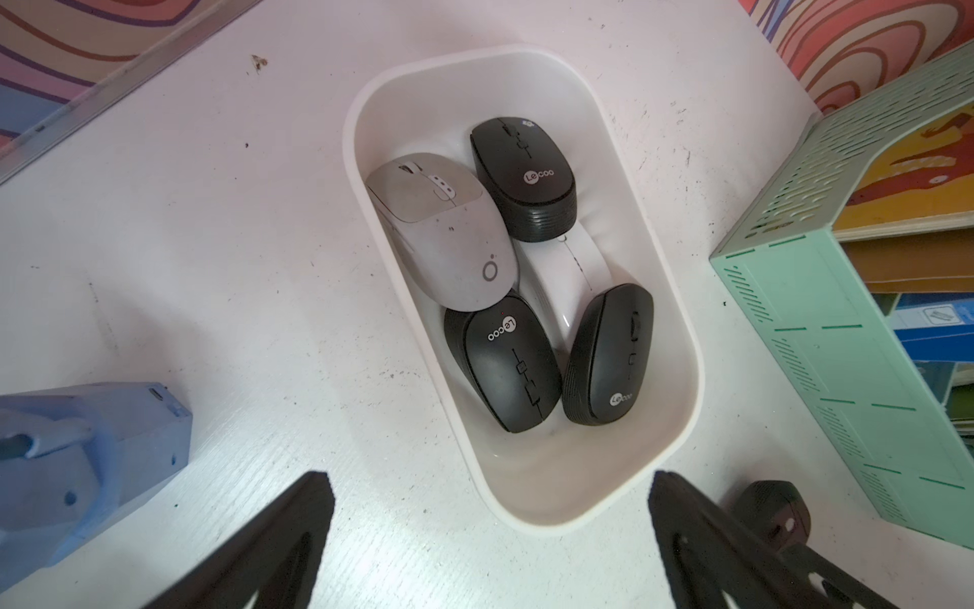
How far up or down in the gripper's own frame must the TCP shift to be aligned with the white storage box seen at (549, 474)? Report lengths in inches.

4 down

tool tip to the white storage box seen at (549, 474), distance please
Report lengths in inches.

6

